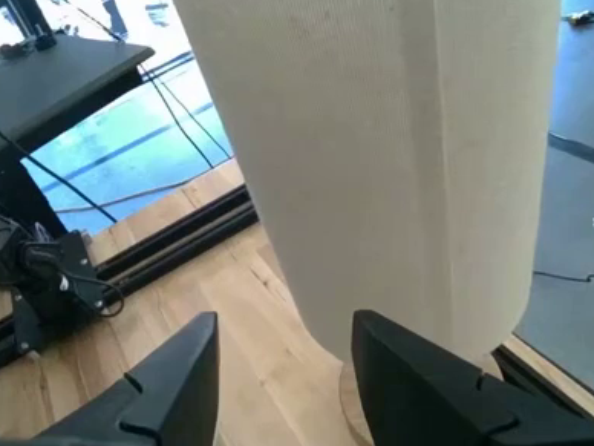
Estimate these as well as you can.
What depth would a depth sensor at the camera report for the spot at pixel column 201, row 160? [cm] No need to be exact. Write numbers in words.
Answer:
two hundred fifty-seven centimetres
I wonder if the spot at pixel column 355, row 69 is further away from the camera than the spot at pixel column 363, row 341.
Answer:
yes
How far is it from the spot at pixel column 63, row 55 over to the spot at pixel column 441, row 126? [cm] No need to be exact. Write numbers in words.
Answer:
one hundred sixteen centimetres
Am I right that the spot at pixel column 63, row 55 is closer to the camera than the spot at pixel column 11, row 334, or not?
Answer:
no
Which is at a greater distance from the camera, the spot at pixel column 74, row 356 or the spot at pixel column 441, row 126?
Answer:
the spot at pixel column 74, row 356
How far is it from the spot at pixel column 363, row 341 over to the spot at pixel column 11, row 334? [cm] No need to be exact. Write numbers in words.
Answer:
seventy-one centimetres
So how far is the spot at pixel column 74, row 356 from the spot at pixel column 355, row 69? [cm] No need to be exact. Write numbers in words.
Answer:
fifty-seven centimetres
